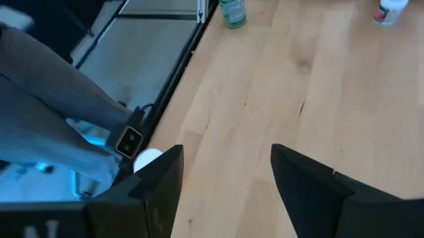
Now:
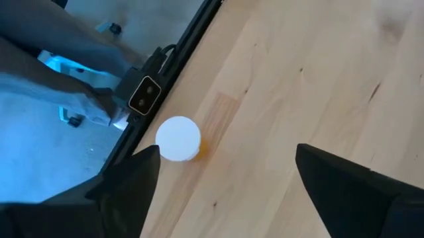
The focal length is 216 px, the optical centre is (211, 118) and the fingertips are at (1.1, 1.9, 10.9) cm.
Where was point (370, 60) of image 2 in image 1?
[294, 87]
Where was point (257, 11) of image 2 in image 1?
[210, 69]
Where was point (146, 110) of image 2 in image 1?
[131, 154]
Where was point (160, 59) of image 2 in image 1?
[140, 114]
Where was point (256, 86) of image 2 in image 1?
[214, 121]
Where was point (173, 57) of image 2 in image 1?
[152, 113]
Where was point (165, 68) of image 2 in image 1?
[146, 121]
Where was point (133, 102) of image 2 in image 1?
[120, 148]
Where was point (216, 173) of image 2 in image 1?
[190, 194]
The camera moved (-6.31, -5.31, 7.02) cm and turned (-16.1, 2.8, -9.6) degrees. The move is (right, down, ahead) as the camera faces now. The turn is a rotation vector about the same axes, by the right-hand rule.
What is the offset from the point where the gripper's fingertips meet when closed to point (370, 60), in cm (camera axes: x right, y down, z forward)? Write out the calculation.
Match in image 1: (294, 87)
Lens distortion: small
Corrected for the turn = (294, 87) rotated by (16.1, -2.8, 9.6) degrees = (297, 37)
Disparity in x = 297 - 370 = -73 px
Pixels from centre = 297 - 211 = 86 px
Depth = (focal length * move right - pixels from centre * move ahead) / disparity = (216 * (-6.31) - 86 * 7.02) / (-73) = (-1362.96 - 603.72) / (-73) = -1966.68 / (-73) = 26.9 cm
Right of the camera ≈ 20.2 cm
Down from the camera ≈ -7.4 cm
From the fingertips = (right, down, depth) - fingertips = (20.2, -7.4, 26.9) - (1.1, 1.9, 10.9) = (19.1, -9.3, 16.0) cm
Between the fingers? no
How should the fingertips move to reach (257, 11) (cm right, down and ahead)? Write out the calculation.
Match in image 1: (210, 69)
Lens distortion: small
Corrected for the turn = (210, 69) rotated by (16.1, -2.8, 9.6) degrees = (213, -1)
Disparity in x = 213 - 257 = -44 px
Pixels from centre = 213 - 211 = 2 px
Depth = (focal length * move right - pixels from centre * move ahead) / disparity = (216 * (-6.31) - 2 * 7.02) / (-44) = (-1362.96 - 14.04) / (-44) = -1377 / (-44) = 31.3 cm
Right of the camera ≈ 6.7 cm
Down from the camera ≈ -15.7 cm
From the fingertips = (right, down, depth) - fingertips = (6.7, -15.7, 31.3) - (1.1, 1.9, 10.9) = (5.6, -17.6, 20.4) cm
Between the fingers? no
